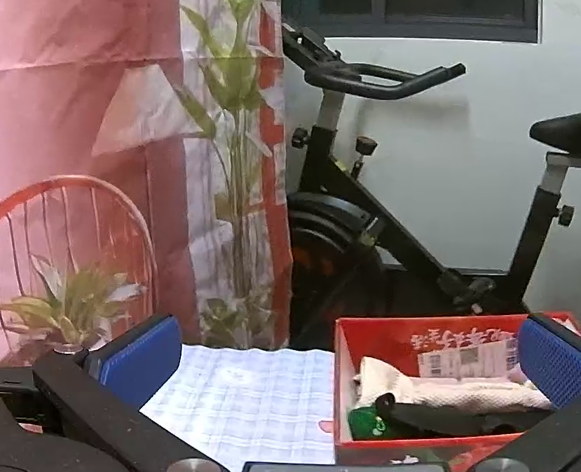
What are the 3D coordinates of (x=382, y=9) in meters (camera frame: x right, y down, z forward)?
(0.281, -0.717, 1.533)

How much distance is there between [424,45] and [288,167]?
21.03 inches

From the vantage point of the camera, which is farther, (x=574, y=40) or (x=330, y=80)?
(x=574, y=40)

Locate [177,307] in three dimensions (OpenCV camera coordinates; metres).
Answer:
(-0.205, 0.129, 0.929)

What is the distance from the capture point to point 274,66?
113.2 cm

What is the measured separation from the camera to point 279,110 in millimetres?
1192

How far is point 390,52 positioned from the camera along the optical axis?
4.785ft

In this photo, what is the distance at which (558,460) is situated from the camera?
2.38 inches

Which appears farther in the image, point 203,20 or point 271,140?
point 271,140

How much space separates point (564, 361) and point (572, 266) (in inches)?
60.71

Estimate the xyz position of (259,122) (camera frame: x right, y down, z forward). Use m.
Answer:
(-0.069, -0.246, 1.119)

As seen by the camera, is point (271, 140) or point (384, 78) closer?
point (271, 140)

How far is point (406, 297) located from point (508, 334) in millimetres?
780

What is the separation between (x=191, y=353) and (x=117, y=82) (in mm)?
426

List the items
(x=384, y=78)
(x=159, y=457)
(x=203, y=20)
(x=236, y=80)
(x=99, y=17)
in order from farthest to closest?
(x=384, y=78) → (x=236, y=80) → (x=203, y=20) → (x=99, y=17) → (x=159, y=457)

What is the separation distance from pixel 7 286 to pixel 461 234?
50.64 inches

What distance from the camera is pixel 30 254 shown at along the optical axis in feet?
1.973

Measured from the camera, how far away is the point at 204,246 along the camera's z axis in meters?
0.992

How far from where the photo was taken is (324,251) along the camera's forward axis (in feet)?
4.562

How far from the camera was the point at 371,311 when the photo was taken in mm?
1410

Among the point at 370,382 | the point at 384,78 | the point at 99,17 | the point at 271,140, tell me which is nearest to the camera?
the point at 370,382

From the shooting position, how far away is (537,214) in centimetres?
115.7

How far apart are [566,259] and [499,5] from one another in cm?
80.9
